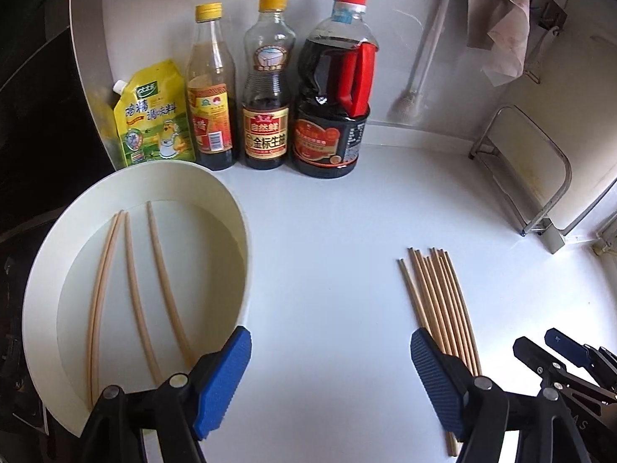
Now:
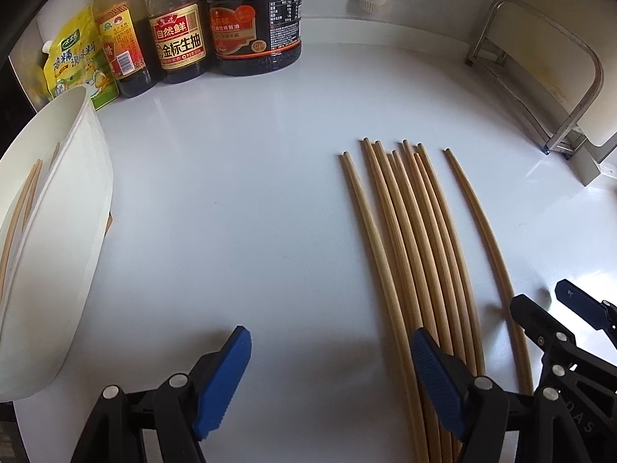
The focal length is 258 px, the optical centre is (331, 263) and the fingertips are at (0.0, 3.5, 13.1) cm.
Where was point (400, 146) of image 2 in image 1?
[430, 252]
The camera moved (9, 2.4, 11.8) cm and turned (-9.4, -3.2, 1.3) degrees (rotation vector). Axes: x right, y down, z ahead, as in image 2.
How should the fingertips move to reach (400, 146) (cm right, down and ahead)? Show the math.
Same point in image 1: (430, 252)
Lens distortion: too large to triangulate
Depth by eye ≈ 18.3 cm
Right of the camera ≈ 5.4 cm
Down from the camera ≈ -9.2 cm
Offset = (right, down, depth) − fingertips = (5.4, -9.2, 18.3) − (0.0, 3.5, 13.1) = (5.4, -12.7, 5.2) cm
If I closed now, would that point be between the fingertips? no
